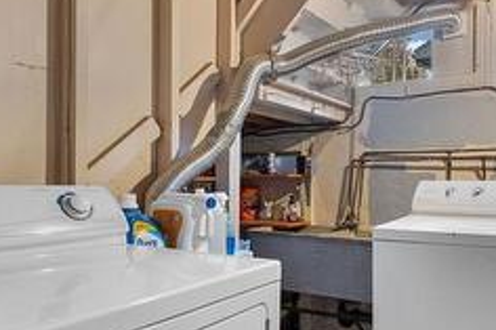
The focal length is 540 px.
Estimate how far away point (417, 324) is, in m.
1.953
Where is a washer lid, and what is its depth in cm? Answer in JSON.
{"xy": [473, 232], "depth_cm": 191.3}
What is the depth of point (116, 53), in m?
1.907
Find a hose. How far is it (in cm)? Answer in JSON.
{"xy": [272, 72], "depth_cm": 223.0}
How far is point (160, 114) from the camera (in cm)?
206.3
